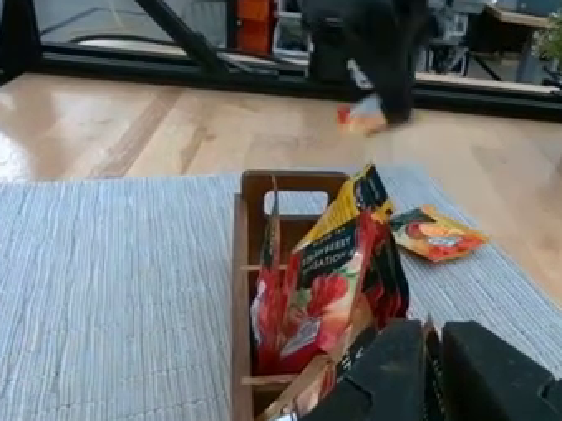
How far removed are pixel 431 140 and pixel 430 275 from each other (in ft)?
0.86

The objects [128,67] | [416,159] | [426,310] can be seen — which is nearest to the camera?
[426,310]

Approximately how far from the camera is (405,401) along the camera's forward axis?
65mm

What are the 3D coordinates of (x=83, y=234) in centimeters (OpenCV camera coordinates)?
(-13.0, 1.7, 39.5)

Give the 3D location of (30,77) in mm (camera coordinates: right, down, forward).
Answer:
(-277, -150, 681)

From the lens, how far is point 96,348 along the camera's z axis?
29.9cm

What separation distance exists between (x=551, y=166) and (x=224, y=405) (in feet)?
1.46

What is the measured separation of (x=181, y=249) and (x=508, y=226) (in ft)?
0.84

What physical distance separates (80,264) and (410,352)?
31.8cm

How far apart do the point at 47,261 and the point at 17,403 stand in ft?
0.38

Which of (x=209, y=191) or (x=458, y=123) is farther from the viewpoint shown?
(x=458, y=123)

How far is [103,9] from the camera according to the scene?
3.77m

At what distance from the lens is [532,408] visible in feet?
0.20

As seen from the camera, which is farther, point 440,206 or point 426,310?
point 440,206

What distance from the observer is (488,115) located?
67.5 centimetres

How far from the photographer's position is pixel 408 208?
445 mm

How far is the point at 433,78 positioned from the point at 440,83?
0.071 ft

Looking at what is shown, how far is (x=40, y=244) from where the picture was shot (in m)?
0.38

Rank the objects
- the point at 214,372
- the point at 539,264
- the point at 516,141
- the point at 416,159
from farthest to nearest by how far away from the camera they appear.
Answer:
the point at 516,141
the point at 416,159
the point at 539,264
the point at 214,372

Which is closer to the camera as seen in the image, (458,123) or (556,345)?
(556,345)

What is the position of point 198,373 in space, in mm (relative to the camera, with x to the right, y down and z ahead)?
(-41, 84, 284)

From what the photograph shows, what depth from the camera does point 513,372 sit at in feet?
0.23

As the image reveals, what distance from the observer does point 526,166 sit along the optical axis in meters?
0.54
